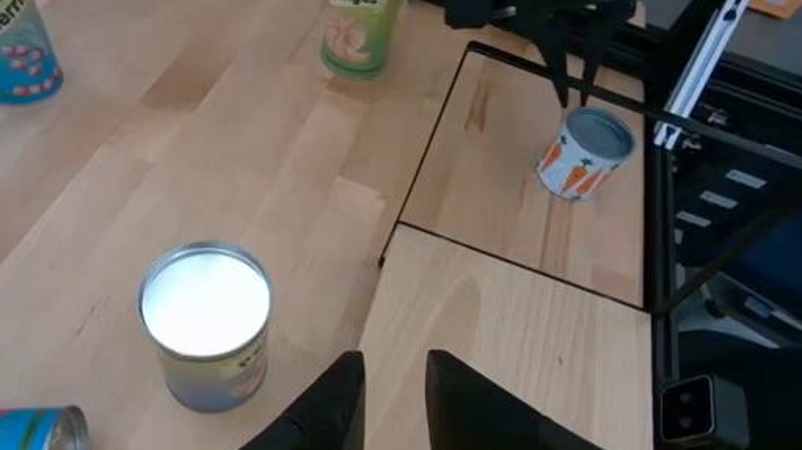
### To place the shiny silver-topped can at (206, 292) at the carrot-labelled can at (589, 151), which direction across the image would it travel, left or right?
Right.

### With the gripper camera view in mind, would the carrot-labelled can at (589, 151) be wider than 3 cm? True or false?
True.

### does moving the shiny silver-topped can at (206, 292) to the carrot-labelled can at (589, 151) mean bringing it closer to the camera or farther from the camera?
Farther.

